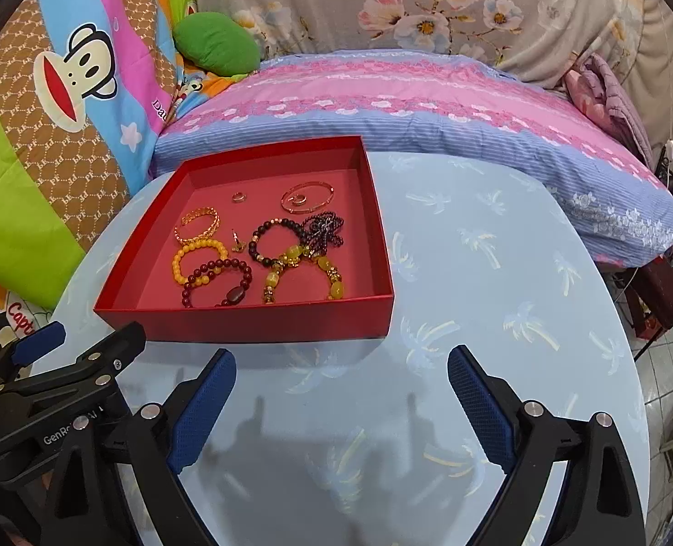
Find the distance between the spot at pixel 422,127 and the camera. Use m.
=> 0.383 m
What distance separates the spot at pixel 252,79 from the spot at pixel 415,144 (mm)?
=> 639 mm
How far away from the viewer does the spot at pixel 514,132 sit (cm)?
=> 37.6 cm
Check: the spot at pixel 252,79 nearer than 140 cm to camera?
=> Yes
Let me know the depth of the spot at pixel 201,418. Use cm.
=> 7.4 cm
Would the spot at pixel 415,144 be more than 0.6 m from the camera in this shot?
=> No
